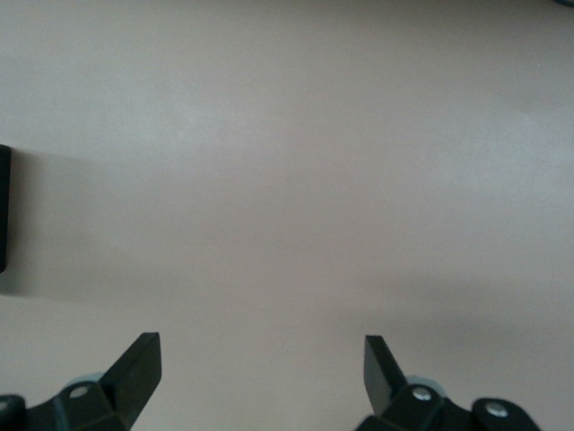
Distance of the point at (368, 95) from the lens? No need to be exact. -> 55 centimetres
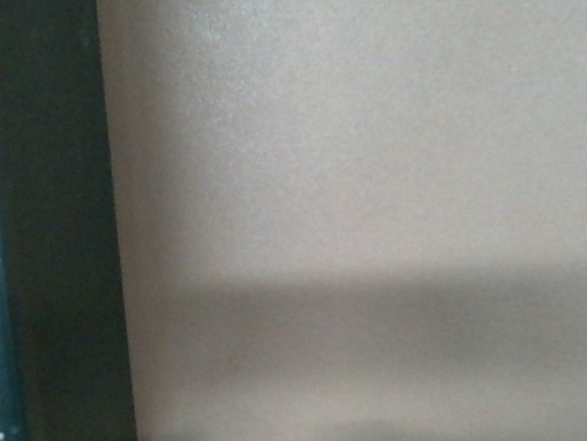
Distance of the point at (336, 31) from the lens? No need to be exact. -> 19 centimetres
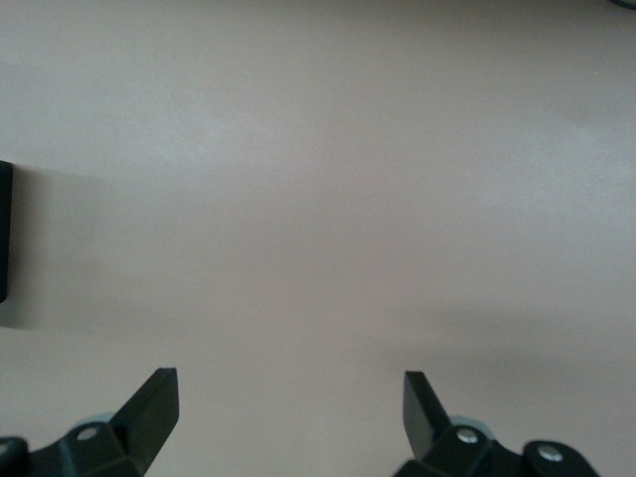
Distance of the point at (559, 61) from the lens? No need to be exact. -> 53 centimetres
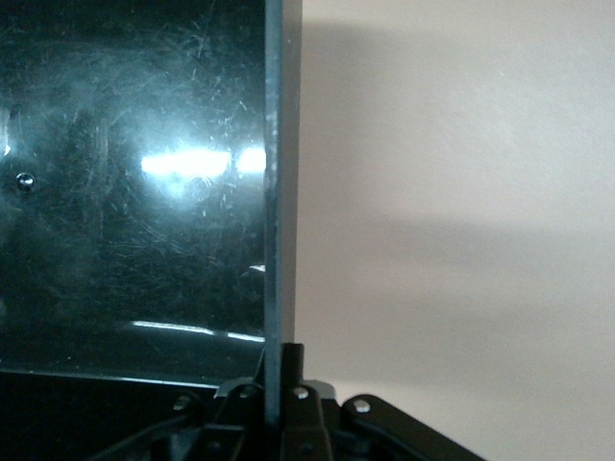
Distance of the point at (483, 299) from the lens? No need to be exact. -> 28 centimetres
